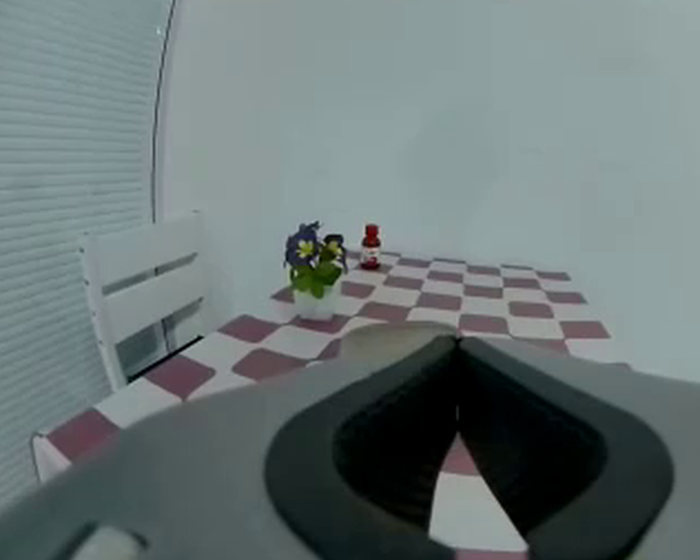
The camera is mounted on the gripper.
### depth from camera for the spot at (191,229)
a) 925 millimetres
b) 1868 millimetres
a)

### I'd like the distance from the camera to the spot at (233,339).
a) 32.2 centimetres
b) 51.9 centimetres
b)

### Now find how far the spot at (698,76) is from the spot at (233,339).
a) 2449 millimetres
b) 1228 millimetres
b)

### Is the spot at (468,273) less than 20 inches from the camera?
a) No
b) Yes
a)

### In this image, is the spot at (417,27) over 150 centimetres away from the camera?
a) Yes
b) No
b)

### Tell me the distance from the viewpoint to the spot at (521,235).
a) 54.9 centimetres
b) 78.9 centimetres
b)

